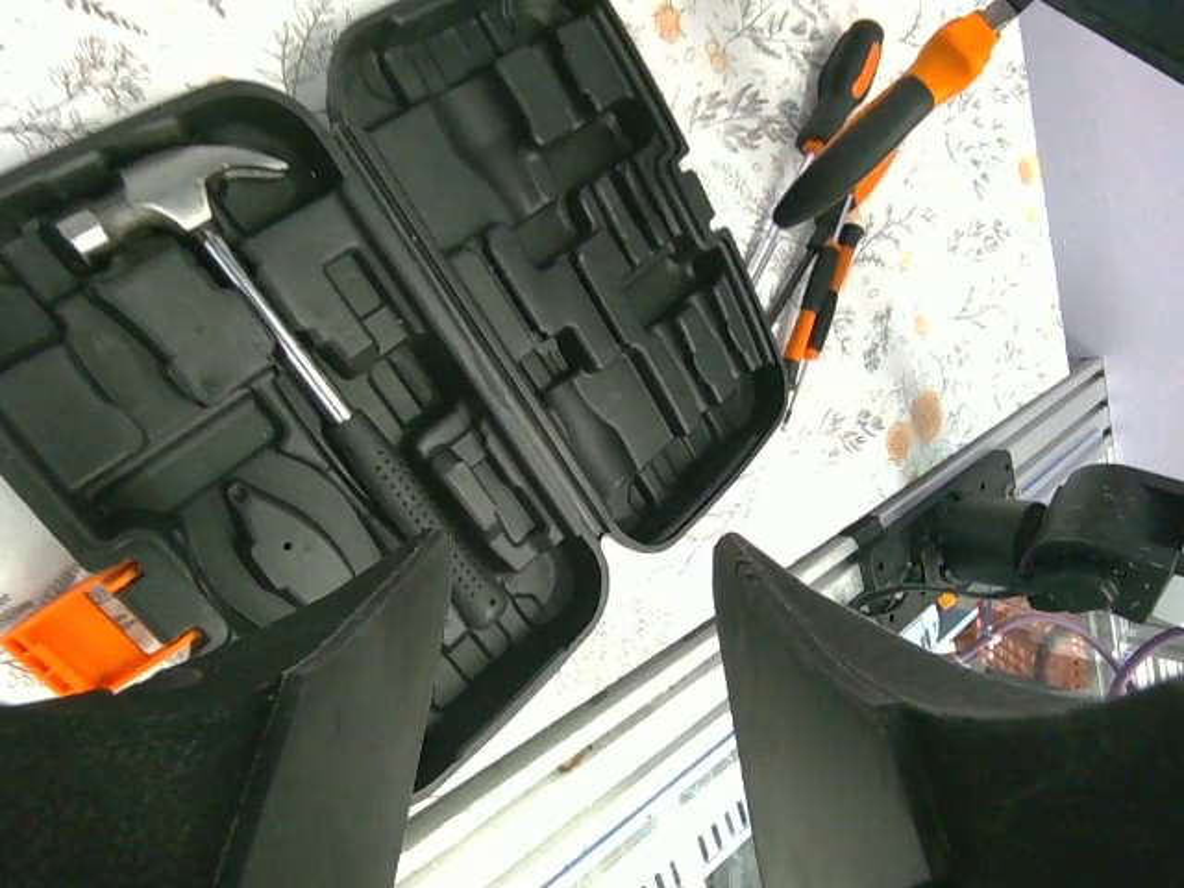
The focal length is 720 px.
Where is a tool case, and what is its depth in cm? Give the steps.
Position in the image: (487, 248)
Opposite edges: (73, 551), (726, 235)
Apparent span = sqrt((726 - 73)^2 + (551 - 235)^2) = 725 px
True span: about 30.0 cm
Distance = focal length * true span / apparent span = 720 * 30.0 / 725 = 29.8 cm
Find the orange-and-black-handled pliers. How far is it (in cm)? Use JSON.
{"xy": [955, 54], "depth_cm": 23.7}
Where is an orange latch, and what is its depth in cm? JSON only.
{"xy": [84, 642], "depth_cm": 23.7}
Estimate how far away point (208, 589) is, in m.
0.243
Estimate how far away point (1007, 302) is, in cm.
59.3
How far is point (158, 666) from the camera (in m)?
0.239
